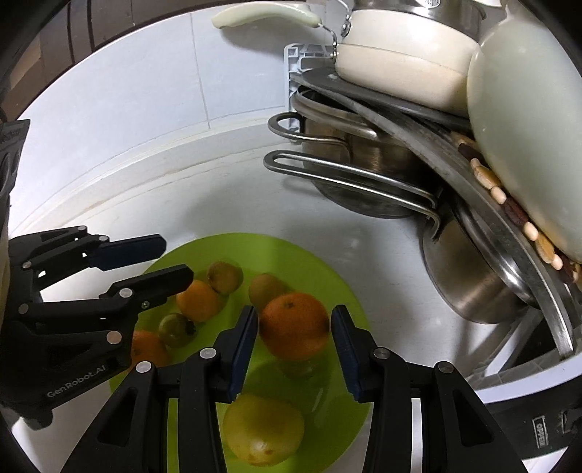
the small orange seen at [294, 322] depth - 0.10 metres
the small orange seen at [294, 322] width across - 0.04 metres
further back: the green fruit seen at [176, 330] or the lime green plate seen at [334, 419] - the green fruit
